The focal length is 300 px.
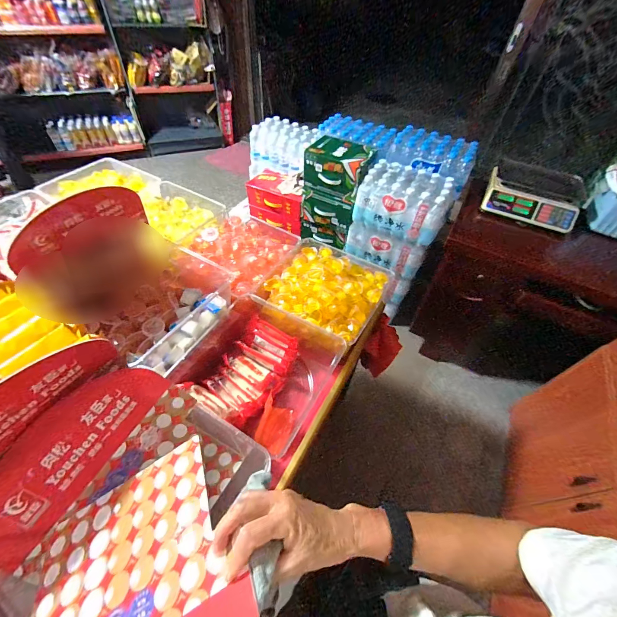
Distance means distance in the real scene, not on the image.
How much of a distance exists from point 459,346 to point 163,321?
4.689ft

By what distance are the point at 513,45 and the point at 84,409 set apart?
269.3cm

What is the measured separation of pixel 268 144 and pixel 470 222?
1103 mm

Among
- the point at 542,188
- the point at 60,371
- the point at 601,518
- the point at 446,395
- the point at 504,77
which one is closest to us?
the point at 60,371

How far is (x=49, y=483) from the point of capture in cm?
40.4

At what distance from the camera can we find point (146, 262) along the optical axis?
770mm

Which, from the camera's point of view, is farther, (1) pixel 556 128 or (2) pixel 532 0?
(1) pixel 556 128

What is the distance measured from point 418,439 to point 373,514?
125.3 cm

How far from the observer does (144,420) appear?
1.504ft

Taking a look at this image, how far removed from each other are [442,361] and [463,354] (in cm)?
12.0

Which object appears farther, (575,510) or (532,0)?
(532,0)

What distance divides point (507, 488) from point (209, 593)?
4.389 feet

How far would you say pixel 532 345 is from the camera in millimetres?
1340

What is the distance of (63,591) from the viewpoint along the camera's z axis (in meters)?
0.338

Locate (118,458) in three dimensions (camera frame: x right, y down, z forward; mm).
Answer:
(-278, 220, 438)

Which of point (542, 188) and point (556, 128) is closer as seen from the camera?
point (542, 188)

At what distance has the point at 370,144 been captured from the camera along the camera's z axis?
1372 millimetres

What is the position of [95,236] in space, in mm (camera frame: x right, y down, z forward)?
(-475, -161, 668)

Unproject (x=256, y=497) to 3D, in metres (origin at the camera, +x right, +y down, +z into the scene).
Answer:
(-0.056, 0.205, 0.325)

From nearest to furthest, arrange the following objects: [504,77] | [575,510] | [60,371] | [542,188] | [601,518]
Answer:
[60,371] → [601,518] → [575,510] → [542,188] → [504,77]

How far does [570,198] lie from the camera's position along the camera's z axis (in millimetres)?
1180

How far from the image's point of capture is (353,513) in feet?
1.100

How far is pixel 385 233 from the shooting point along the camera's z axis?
1.341 metres
